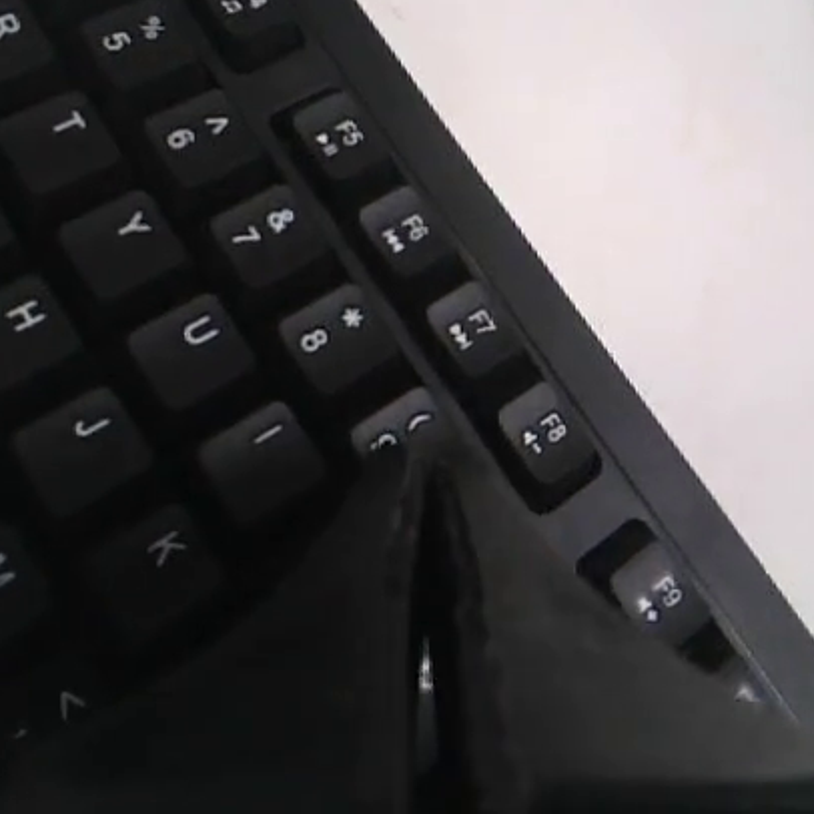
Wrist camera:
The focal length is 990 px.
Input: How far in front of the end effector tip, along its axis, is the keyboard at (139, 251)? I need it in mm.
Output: That'd be 37 mm.
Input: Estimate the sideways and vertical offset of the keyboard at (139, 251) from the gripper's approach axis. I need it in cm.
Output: Move 4.1 cm to the left and 2.8 cm up.
